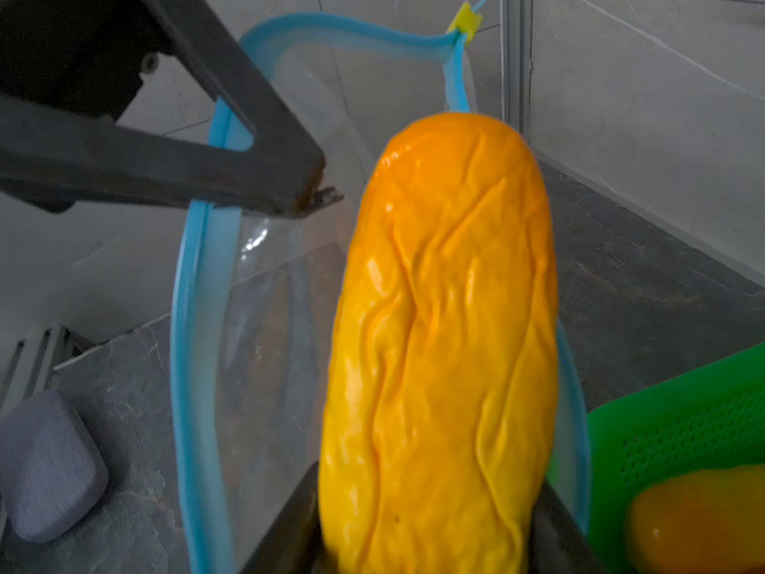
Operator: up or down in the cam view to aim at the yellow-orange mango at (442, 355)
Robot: up
